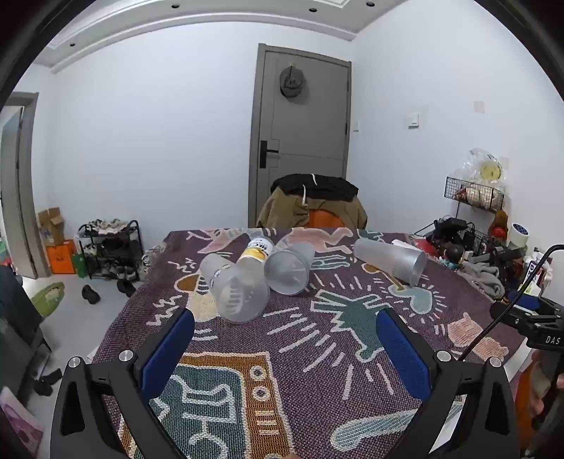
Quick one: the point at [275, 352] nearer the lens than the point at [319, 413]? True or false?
false
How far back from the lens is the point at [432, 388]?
about 5.0 cm
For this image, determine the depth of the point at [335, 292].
about 41.8 cm
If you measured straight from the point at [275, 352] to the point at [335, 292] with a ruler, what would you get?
about 19.5 cm
